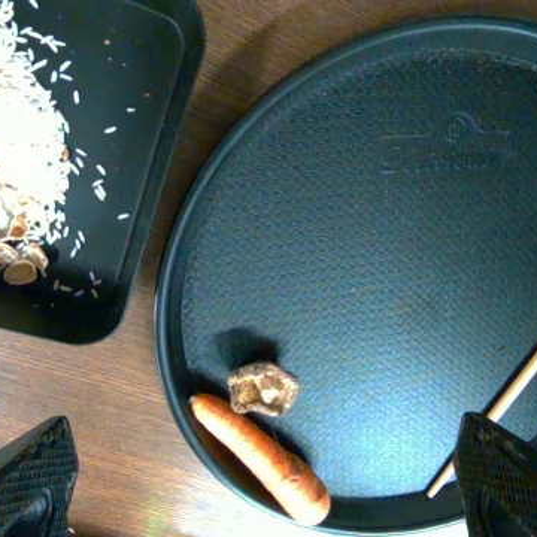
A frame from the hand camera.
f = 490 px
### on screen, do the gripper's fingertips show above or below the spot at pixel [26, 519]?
Above

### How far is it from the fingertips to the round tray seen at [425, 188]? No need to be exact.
25cm

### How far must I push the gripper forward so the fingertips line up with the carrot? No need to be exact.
16cm

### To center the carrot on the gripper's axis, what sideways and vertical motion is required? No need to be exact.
Right by 1cm; down by 19cm

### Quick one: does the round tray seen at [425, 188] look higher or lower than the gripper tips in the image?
Higher

